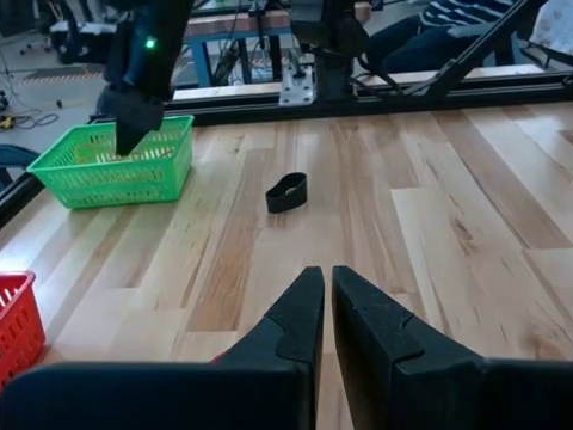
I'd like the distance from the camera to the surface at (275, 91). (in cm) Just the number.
64.2

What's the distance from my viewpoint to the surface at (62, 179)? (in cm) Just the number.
39.2

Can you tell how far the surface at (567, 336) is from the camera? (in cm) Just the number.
24.0

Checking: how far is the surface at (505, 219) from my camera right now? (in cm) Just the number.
34.0

